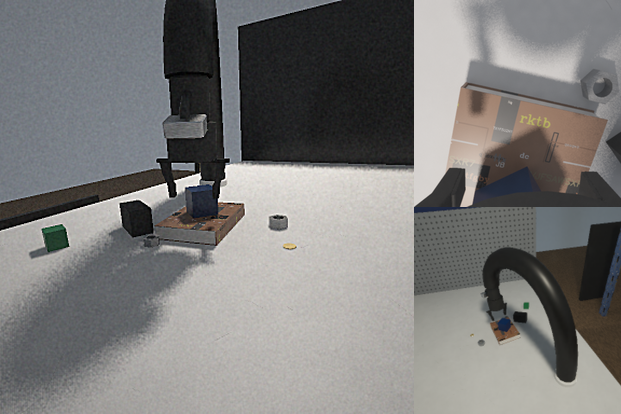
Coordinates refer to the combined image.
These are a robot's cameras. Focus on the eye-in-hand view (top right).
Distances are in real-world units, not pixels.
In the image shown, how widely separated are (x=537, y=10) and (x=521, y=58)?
4.0 cm

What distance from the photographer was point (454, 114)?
0.187 m

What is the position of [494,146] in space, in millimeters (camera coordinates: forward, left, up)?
(169, 19, -35)

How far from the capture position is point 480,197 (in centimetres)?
16.6

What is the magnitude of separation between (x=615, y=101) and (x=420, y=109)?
177 mm

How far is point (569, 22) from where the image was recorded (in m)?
0.174

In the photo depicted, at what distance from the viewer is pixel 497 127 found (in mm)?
165

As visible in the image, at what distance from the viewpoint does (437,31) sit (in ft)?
0.551

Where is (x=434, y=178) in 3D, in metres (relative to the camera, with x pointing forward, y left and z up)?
(0.202, 0.082, -0.074)

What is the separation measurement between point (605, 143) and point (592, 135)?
0.042m

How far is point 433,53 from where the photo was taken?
0.565 feet

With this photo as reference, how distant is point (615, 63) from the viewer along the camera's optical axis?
18.6cm

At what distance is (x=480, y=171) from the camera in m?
0.174

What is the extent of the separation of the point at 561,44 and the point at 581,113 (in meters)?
0.060
